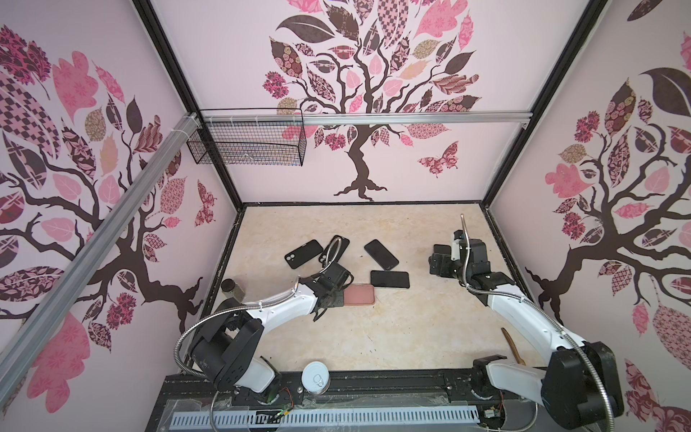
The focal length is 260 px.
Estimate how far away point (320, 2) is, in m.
0.703
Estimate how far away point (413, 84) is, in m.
0.873
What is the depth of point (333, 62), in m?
0.820
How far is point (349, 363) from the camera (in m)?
0.803
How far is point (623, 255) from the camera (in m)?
0.655
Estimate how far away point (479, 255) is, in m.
0.658
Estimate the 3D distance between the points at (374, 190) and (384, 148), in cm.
22.3
